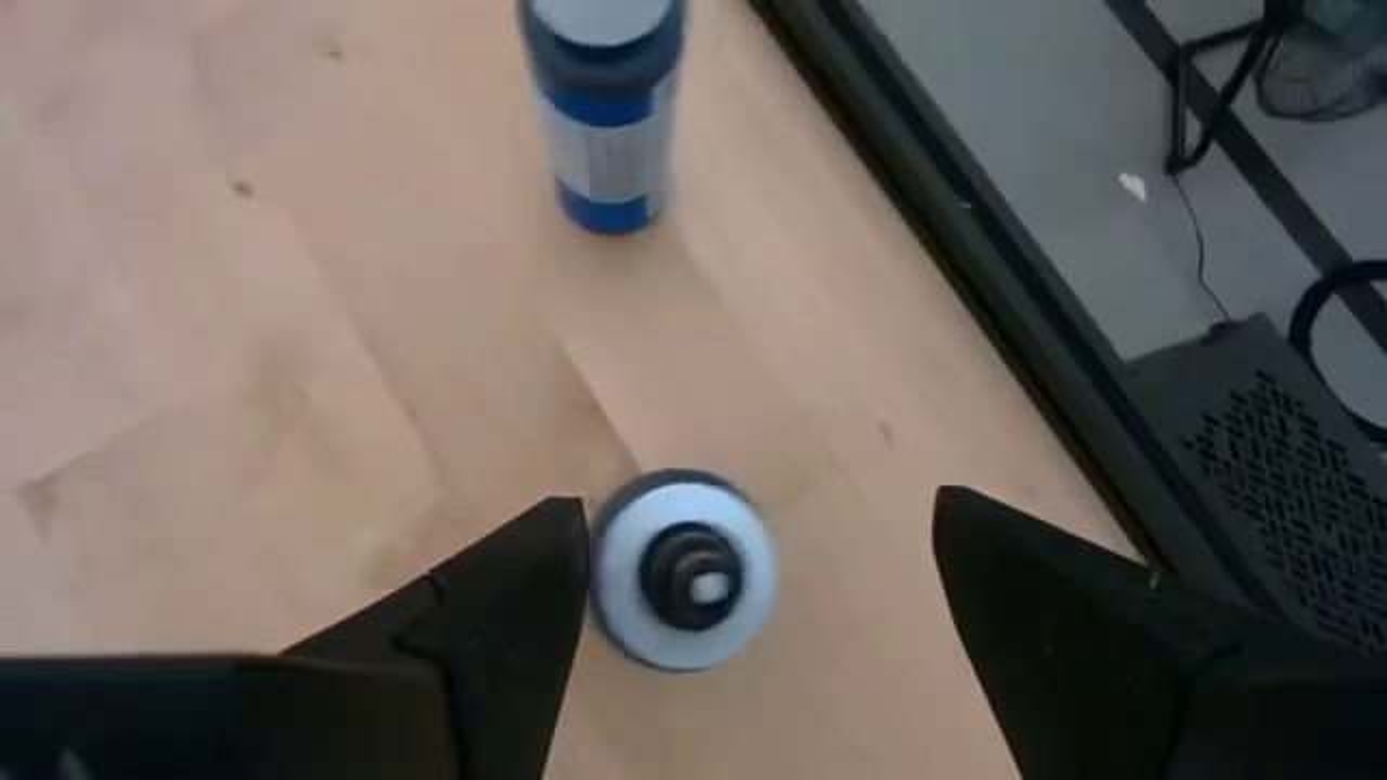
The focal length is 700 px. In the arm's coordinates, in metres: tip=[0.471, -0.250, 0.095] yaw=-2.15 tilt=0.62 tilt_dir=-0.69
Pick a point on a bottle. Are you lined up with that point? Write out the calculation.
Bottle: at (603, 44)
Spot straight below the gripper: (707, 540)
Error right in the image ≈ -0.029 m
Error up in the image ≈ 0.088 m
Image right, in the arm's axes = (cos(yaw), sin(yaw)) = (cos(-2.15), sin(-2.15)) = (-0.547, -0.837)
Image up, in the arm's axes = (-sin(yaw), cos(yaw)) = (0.837, -0.547)
Move = error right × image right + error up × image up = -0.029 × (-0.547, -0.837) + 0.088 × (0.837, -0.547) = (0.090, -0.024) m
Target = tip + move = (0.471, -0.250) + (0.090, -0.024) = (0.561, -0.274) m
Length of the move = √(0.090² + (-0.024)²) = 0.093 m
Lined up (within 0.02 m)? 0.093 ≥ 0.02, so no
